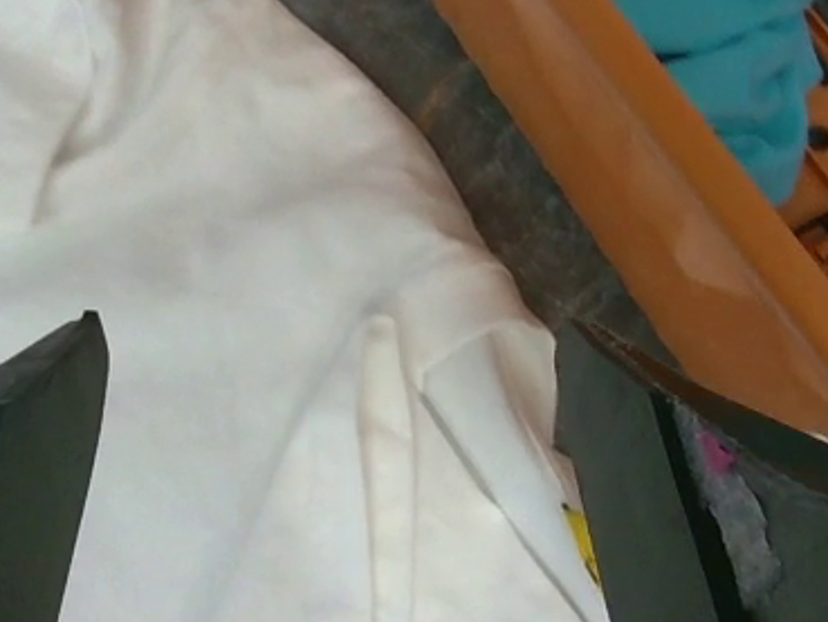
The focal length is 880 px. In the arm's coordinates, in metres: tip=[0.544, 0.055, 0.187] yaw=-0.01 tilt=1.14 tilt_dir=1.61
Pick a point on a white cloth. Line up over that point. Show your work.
White cloth: at (328, 562)
Where the gripper would land: (387, 402)
Gap right in the picture ≈ -0.021 m
Gap up in the picture ≈ -0.053 m
Picture right, in the arm's axes = (cos(yaw), sin(yaw)) = (cos(-0.01), sin(-0.01)) = (1.000, -0.010)
Picture up, in the arm's axes = (-sin(yaw), cos(yaw)) = (0.010, 1.000)
Move = gap right · picture right + gap up · picture up = -0.021 · (1.000, -0.010) + (-0.053) · (0.010, 1.000) = (-0.022, -0.053) m
New position = tip + move = (0.544, 0.055) + (-0.022, -0.053) = (0.522, 0.002) m
Distance to move = √((-0.022)² + (-0.053)²) = 0.057 m
Lined up before moving (within 0.02 m)? 0.057 ≥ 0.02, so no
